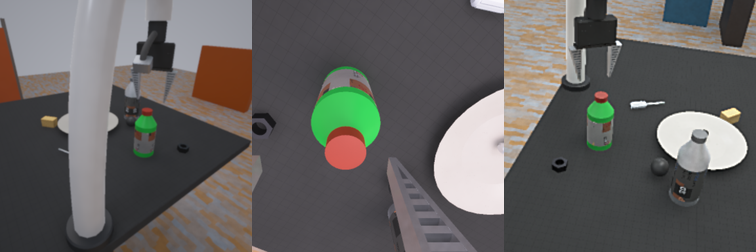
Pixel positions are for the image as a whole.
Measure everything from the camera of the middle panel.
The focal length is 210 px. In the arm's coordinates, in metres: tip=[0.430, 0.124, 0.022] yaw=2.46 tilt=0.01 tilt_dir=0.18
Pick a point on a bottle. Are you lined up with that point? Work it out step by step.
Bottle: pixel (345, 117)
Where the gripper would land: (332, 112)
Error right in the picture ≈ 0.010 m
Error up in the picture ≈ -0.002 m
Picture right, in the arm's axes = (cos(yaw), sin(yaw)) = (cos(2.46), sin(2.46)) = (-0.777, 0.630)
Picture up, in the arm's axes = (-sin(yaw), cos(yaw)) = (-0.630, -0.777)
Move = error right × picture right + error up × picture up = 0.010 × (-0.777, 0.630) + (-0.002) × (-0.630, -0.777) = (-0.007, 0.008) m
Target = tip + move = (0.430, 0.124) + (-0.007, 0.008) = (0.423, 0.132) m
Distance to move = √((-0.007)² + 0.008²) = 0.011 m
Lined up (within 0.02 m)? 0.011 < 0.02, so yes
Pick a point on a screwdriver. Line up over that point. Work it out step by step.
Screwdriver: pixel (502, 3)
Where the gripper would land: (332, 112)
Error right in the picture ≈ 0.179 m
Error up in the picture ≈ 0.092 m
Picture right, in the arm's axes = (cos(yaw), sin(yaw)) = (cos(2.46), sin(2.46)) = (-0.777, 0.630)
Picture up, in the arm's axes = (-sin(yaw), cos(yaw)) = (-0.630, -0.777)
Move = error right × picture right + error up × picture up = 0.179 × (-0.777, 0.630) + 0.092 × (-0.630, -0.777) = (-0.197, 0.041) m
Target = tip + move = (0.430, 0.124) + (-0.197, 0.041) = (0.233, 0.165) m
Distance to move = √((-0.197)² + 0.041²) = 0.201 m
Lined up to begin with (within 0.02 m)? 0.201 ≥ 0.02, so no
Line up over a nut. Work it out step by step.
Nut: pixel (257, 129)
Where the gripper would land: (332, 112)
Error right in the picture ≈ -0.114 m
Error up in the picture ≈ -0.081 m
Picture right, in the arm's axes = (cos(yaw), sin(yaw)) = (cos(2.46), sin(2.46)) = (-0.777, 0.630)
Picture up, in the arm's axes = (-sin(yaw), cos(yaw)) = (-0.630, -0.777)
Move = error right × picture right + error up × picture up = -0.114 × (-0.777, 0.630) + (-0.081) × (-0.630, -0.777) = (0.140, -0.009) m
Target = tip + move = (0.430, 0.124) + (0.140, -0.009) = (0.570, 0.115) m
Distance to move = √(0.140² + (-0.009)²) = 0.140 m
Lined up to begin with (within 0.02 m)? 0.140 ≥ 0.02, so no
